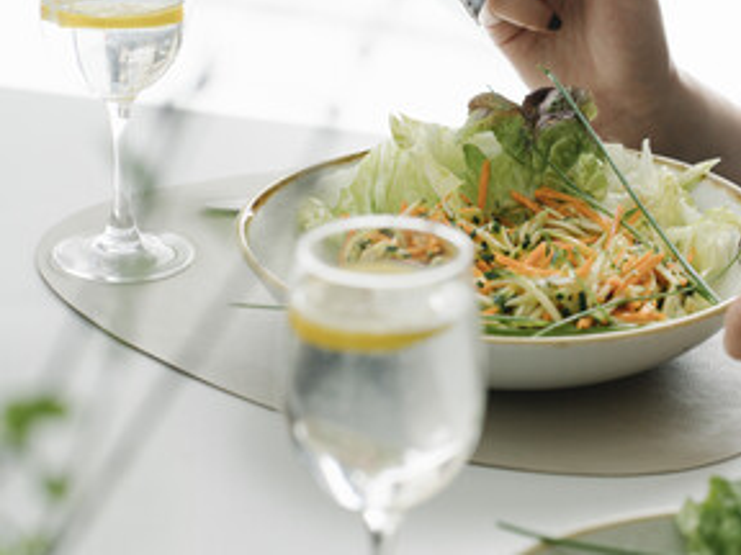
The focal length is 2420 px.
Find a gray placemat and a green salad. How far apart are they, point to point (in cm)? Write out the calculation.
Gray placemat: pixel (515, 422), depth ≈ 116.4 cm
Green salad: pixel (551, 217), depth ≈ 127.1 cm
Difference across the image ≈ 9.7 cm
Depth difference = 127.1 − 116.4 = 10.7 cm
Straight-line distance = √(difference across the image² + depth difference²) = √(9.7² + 10.7²) = 14.4 cm
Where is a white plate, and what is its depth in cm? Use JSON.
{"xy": [521, 353], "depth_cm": 112.8}
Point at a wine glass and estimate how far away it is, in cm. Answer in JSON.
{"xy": [117, 39], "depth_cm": 126.6}
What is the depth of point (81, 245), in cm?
131.9
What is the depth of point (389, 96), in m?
1.663
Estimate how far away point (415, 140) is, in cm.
130.8
